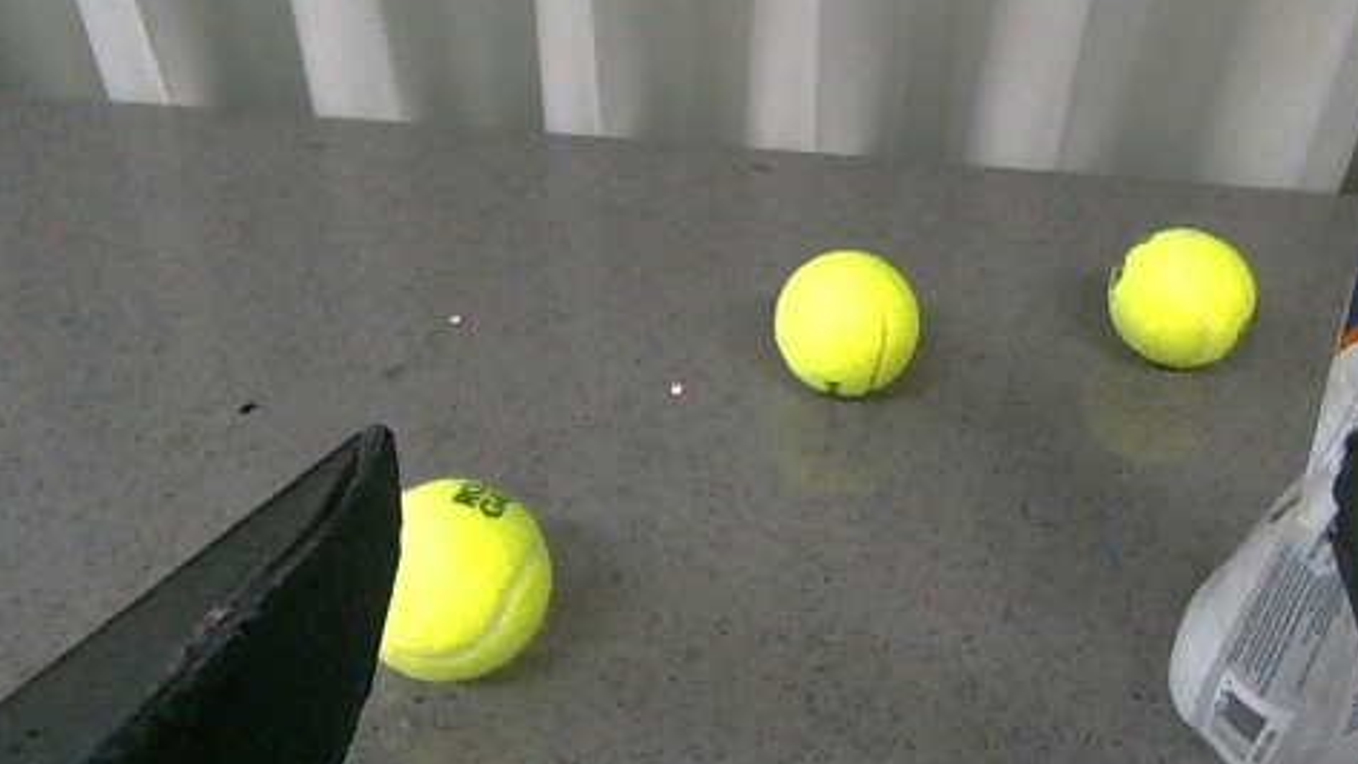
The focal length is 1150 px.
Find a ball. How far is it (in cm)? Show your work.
Pixel: (472, 593)
Opposite edges: (456, 679), (486, 486)
Size in pixels = sqrt((486 - 456)**2 + (679 - 486)**2) = 195 px
Actual size ~ 6.2 cm
Distance from the camera = focal length * actual size / size in pixels = 1150 * 6.2 / 195 = 36.6 cm
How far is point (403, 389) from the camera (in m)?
0.53
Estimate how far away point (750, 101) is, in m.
0.74
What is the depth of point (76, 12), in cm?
75.3
